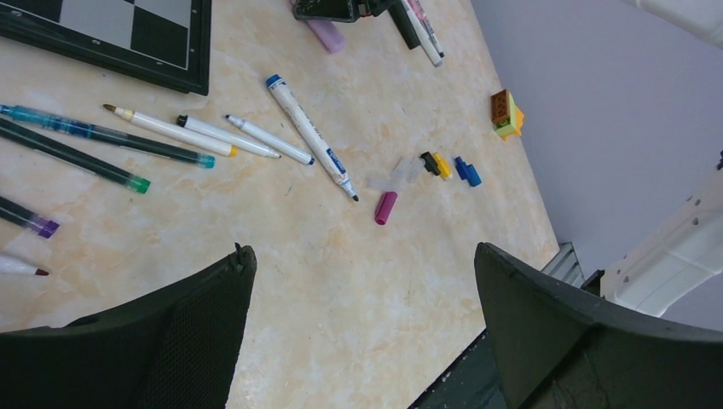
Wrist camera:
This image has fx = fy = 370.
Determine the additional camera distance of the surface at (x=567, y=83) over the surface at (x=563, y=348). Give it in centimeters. 64.8
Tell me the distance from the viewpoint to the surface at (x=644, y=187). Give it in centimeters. 68.4
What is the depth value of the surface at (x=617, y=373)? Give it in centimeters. 6.4
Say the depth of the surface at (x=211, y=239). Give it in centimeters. 26.3
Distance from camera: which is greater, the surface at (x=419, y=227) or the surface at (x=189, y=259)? surface at (x=419, y=227)
